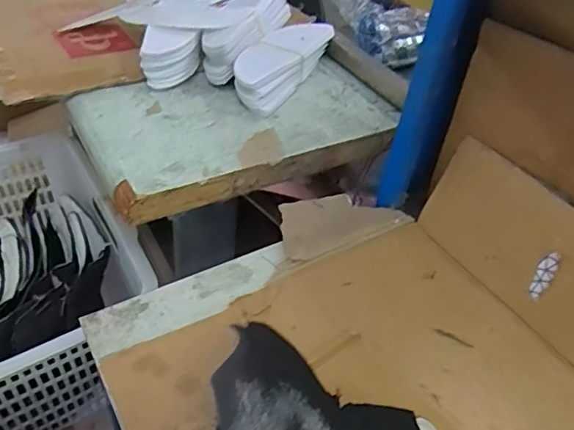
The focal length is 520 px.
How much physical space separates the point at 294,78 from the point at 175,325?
0.396 metres

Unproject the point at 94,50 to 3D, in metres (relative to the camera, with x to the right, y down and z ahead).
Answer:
(-0.292, -0.250, 0.796)

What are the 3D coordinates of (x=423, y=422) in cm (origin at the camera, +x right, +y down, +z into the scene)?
(11.1, 16.8, 42.5)

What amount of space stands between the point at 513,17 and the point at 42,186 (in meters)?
0.759

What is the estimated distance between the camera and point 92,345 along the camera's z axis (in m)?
0.494

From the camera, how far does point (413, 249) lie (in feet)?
2.010

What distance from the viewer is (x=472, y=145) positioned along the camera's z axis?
0.582m

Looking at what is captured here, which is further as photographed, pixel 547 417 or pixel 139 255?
pixel 139 255

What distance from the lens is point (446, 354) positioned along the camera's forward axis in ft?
1.697

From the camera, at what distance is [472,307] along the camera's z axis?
56.9 cm

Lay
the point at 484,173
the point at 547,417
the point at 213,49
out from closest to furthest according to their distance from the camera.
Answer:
the point at 547,417 → the point at 484,173 → the point at 213,49

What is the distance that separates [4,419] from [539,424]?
60.2 cm

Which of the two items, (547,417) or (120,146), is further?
(120,146)

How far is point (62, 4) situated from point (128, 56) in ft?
0.792

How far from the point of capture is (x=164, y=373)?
1.555ft

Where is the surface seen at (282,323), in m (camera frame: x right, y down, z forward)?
(-0.005, 0.108, 0.523)

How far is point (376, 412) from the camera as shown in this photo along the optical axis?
40.1 cm

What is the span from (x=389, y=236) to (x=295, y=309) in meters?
0.158

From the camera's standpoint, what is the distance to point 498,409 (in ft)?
1.565

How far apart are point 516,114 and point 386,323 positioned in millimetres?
255

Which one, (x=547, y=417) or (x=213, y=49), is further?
(x=213, y=49)

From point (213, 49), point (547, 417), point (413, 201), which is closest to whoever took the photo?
point (547, 417)

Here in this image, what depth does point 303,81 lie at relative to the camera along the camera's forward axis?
787mm
